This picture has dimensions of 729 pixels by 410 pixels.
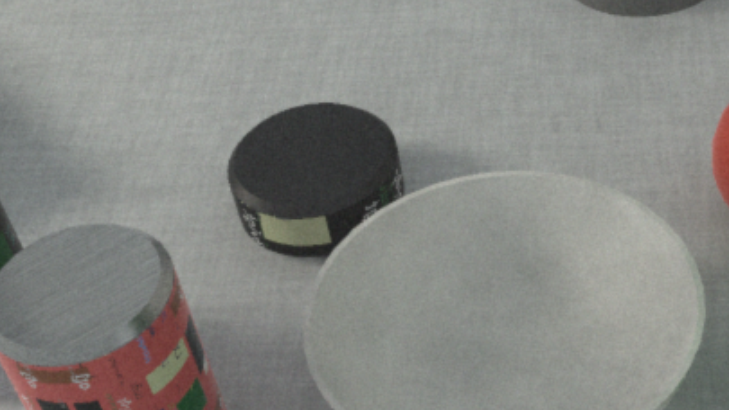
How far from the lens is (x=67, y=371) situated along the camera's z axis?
51.2cm

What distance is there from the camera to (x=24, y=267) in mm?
545

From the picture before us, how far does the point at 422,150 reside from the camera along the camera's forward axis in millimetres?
731

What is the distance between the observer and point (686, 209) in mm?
667

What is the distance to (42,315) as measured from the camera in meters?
0.52

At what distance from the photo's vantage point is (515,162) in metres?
0.71
